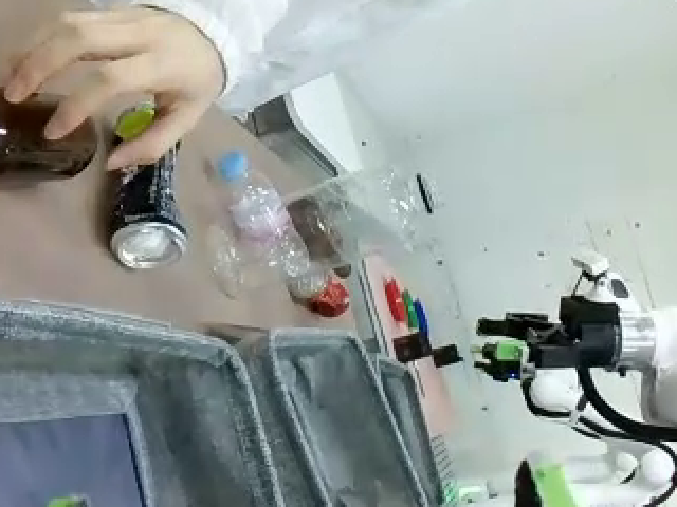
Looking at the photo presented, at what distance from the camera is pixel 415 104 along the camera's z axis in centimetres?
350.3

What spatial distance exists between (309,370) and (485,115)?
3026 millimetres

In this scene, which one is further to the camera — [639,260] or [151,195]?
[639,260]

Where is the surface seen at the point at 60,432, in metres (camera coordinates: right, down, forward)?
(-0.157, 0.101, 0.407)

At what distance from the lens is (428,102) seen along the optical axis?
3492 mm

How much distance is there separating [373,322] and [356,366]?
50.81 inches

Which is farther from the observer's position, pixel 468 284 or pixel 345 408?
pixel 468 284

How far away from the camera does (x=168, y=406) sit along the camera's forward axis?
0.496m

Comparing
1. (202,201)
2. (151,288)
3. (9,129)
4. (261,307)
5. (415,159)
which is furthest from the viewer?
(415,159)

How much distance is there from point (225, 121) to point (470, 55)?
2.457 m

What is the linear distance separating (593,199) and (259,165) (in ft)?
9.346

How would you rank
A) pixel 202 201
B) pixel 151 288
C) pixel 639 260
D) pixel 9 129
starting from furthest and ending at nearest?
pixel 639 260 > pixel 202 201 > pixel 151 288 > pixel 9 129

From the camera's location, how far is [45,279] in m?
0.448

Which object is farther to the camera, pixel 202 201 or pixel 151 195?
pixel 202 201

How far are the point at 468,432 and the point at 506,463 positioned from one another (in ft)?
0.774

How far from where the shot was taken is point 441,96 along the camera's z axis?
136.09 inches

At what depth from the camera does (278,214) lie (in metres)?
0.840

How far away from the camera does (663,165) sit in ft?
11.240

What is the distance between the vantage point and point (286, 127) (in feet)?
4.525

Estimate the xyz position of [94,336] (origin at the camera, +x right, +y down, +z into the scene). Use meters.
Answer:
(-0.116, 0.039, 0.350)

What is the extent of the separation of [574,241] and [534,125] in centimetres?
59.3

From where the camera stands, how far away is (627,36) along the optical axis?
3107 millimetres

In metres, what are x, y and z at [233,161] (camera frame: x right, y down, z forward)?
(-0.109, -0.097, 0.799)
